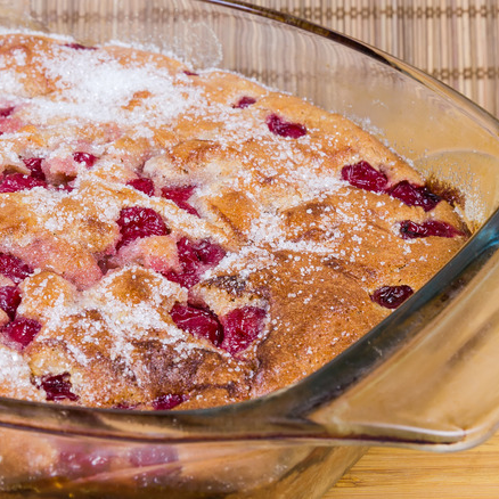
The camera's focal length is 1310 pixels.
the cherry piece at pixel (195, 261) grip opening - 1.4 cm
length of the cherry piece at pixel (195, 261) - 2.1 cm
